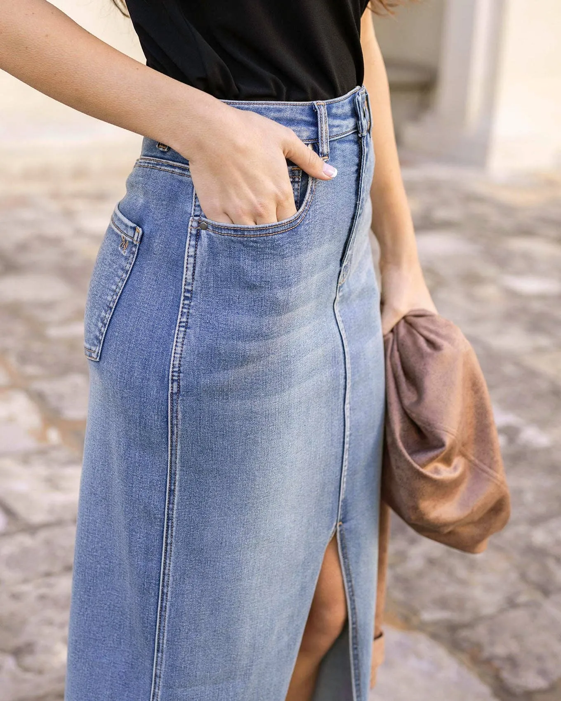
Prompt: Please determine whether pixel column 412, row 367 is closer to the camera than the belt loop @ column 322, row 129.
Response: No.

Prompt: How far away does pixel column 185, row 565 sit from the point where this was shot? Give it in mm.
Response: Somewhere near 1288 mm.

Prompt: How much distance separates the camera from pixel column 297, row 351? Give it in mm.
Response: I'd say 1286 mm.

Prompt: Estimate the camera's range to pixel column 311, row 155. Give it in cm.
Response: About 122.7 cm from the camera.

